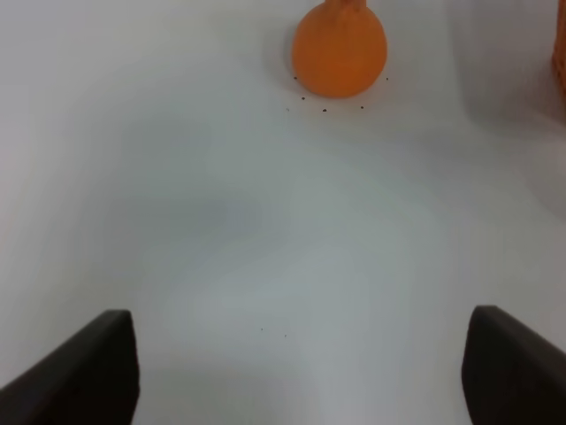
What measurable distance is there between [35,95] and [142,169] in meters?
0.135

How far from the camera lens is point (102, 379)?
0.338 feet

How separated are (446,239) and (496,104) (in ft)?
0.508

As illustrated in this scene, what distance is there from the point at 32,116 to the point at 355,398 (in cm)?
35.9

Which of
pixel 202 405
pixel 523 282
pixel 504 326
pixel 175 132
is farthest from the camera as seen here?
pixel 175 132

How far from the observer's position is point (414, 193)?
0.433 meters

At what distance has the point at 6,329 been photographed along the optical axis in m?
0.370

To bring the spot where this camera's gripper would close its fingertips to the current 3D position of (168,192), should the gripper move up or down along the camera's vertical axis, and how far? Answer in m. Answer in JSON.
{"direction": "up", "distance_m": 0.049}

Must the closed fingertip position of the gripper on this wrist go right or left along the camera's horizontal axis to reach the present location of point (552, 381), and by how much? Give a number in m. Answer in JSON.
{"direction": "right", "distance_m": 0.040}

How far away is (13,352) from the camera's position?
1.187 feet

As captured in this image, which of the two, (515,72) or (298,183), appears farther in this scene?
(515,72)

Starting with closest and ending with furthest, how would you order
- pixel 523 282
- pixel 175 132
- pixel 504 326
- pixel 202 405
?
pixel 504 326 < pixel 202 405 < pixel 523 282 < pixel 175 132

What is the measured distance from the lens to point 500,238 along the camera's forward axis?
16.19 inches

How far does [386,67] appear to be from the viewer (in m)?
0.510

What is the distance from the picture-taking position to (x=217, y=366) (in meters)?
0.358

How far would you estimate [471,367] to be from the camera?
0.120 metres

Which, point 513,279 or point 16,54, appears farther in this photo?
point 16,54

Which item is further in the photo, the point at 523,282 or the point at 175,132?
the point at 175,132

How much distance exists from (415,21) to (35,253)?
413mm

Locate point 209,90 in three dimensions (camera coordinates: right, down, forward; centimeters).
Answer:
(-7.2, -11.4, 49.1)

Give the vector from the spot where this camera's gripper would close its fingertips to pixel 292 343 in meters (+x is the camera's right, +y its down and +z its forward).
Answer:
(0.000, 0.057, 0.243)

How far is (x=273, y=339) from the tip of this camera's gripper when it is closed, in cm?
25.0

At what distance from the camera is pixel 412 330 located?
14.65 inches

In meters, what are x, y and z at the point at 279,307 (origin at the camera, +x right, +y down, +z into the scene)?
(-0.006, 0.065, 0.380)

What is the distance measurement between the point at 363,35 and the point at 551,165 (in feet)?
0.617

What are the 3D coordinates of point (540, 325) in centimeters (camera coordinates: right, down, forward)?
(17.5, 7.6, 37.5)

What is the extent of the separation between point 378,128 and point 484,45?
6.08 inches
